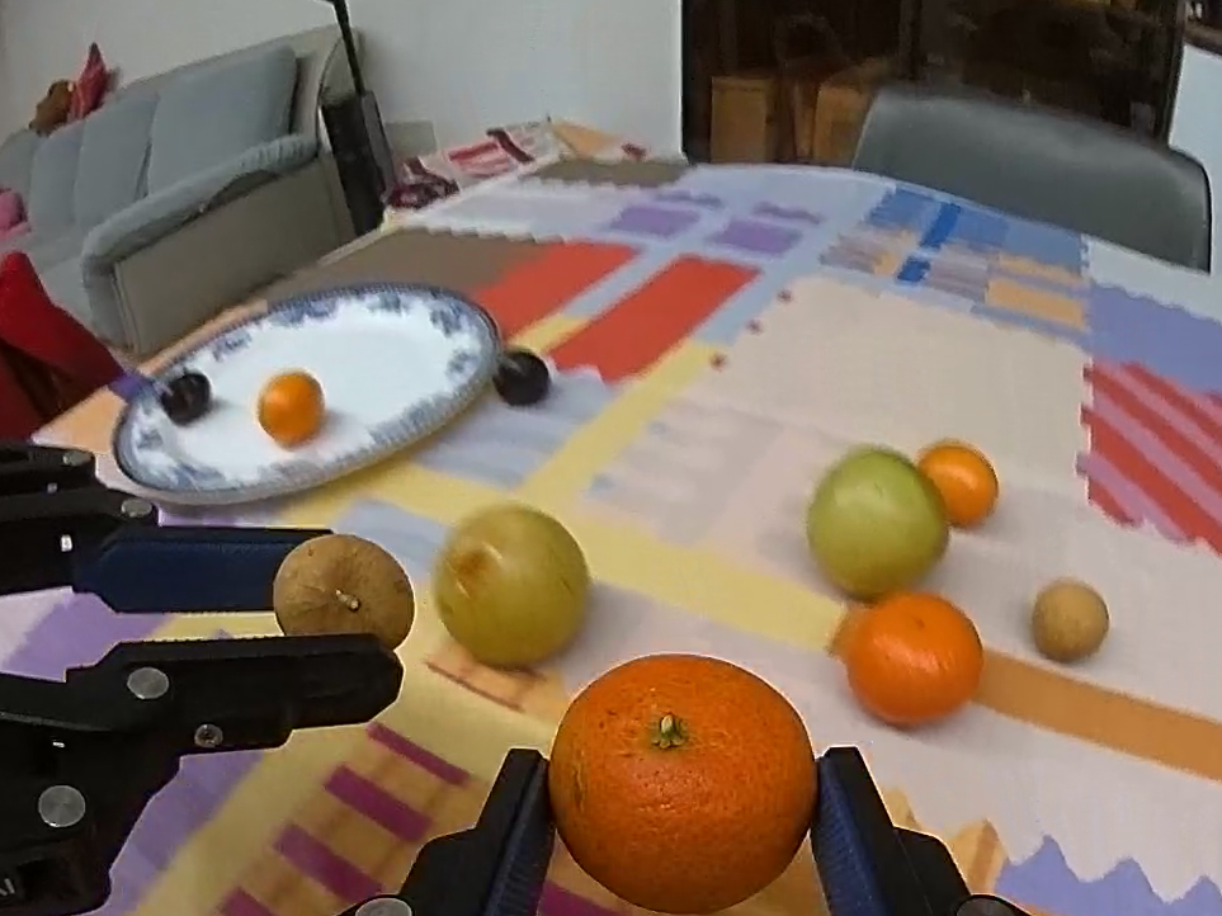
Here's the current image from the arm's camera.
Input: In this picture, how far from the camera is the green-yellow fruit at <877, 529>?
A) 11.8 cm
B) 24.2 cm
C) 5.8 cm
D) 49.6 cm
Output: B
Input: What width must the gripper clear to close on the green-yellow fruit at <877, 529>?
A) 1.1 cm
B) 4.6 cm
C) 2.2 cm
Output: B
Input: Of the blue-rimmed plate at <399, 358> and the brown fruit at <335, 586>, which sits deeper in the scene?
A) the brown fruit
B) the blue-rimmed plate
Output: B
